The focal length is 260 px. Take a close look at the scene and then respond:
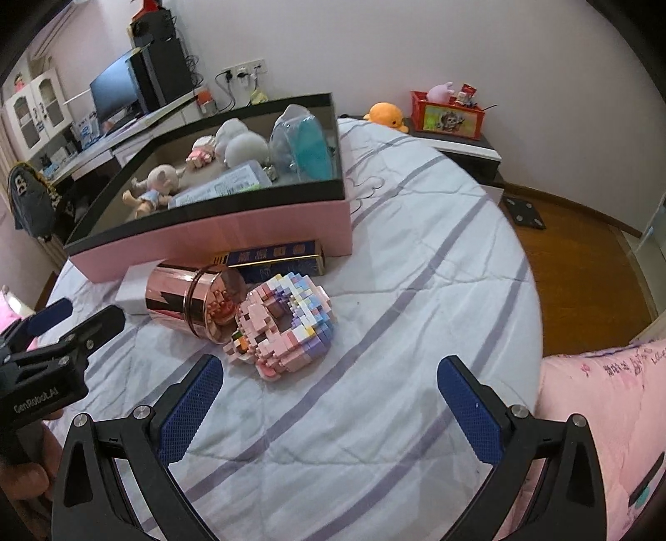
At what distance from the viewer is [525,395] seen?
0.105 metres

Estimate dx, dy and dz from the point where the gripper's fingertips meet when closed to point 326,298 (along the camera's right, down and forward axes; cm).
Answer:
(-0.2, -3.0, 0.9)

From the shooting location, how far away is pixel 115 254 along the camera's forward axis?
16.2 cm

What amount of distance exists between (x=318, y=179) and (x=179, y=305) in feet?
0.493

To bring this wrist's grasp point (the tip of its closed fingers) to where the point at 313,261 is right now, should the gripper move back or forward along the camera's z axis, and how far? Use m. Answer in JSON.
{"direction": "forward", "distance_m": 0.028}

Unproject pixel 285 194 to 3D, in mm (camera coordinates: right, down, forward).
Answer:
(-24, -51, 136)

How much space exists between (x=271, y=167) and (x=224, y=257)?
0.112m

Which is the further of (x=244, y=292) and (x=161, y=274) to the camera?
(x=244, y=292)

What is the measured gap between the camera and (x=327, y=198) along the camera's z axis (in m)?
0.139

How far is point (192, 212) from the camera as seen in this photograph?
0.463 ft

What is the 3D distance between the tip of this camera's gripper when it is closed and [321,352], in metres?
0.005

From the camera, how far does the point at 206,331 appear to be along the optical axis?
0.414 feet

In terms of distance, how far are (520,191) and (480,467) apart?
1812mm

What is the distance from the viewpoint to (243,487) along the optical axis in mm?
94

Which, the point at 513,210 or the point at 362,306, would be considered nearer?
the point at 362,306

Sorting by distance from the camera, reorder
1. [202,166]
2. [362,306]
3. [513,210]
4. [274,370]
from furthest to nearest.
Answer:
[513,210]
[202,166]
[362,306]
[274,370]

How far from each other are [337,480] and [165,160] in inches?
17.31

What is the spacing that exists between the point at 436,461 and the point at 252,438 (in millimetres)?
93

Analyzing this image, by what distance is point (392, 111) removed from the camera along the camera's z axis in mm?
863

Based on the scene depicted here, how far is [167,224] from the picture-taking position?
14.7 centimetres

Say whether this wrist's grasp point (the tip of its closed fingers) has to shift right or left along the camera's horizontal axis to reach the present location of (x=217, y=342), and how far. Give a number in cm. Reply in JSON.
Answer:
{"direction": "left", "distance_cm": 6.6}

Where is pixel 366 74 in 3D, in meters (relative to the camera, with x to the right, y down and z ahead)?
(0.187, -1.033, 0.932)

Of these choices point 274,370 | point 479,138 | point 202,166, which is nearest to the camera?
point 274,370

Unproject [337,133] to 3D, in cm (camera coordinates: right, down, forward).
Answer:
(0.7, -11.9, 17.7)

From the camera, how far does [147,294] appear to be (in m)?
0.128

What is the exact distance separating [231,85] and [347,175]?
134.7 cm

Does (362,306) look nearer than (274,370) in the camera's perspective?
No
